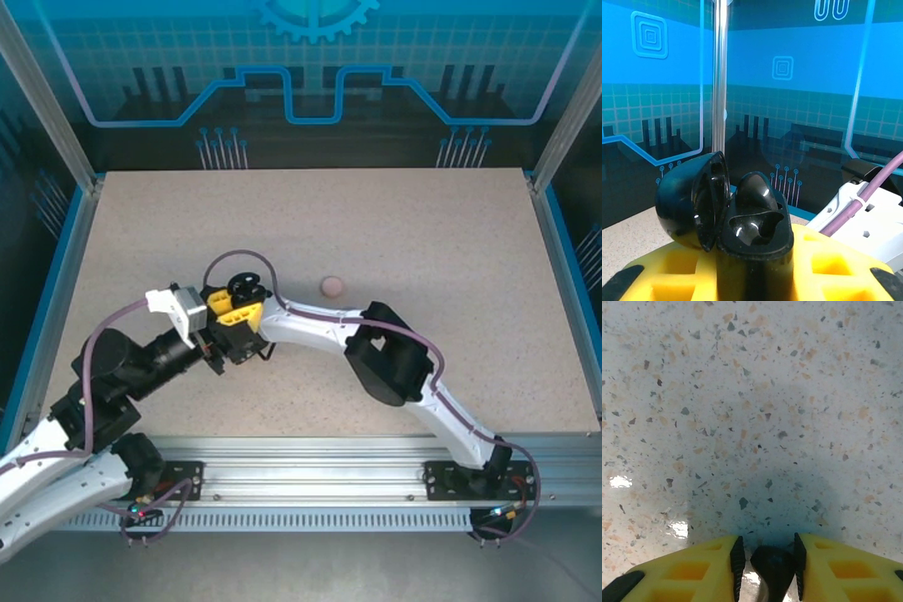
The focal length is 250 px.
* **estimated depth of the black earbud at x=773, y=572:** 0.084 m.
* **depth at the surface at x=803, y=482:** 0.089 m.
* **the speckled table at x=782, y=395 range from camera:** 0.085 m.
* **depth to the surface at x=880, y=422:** 0.085 m.
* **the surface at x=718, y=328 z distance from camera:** 0.083 m.
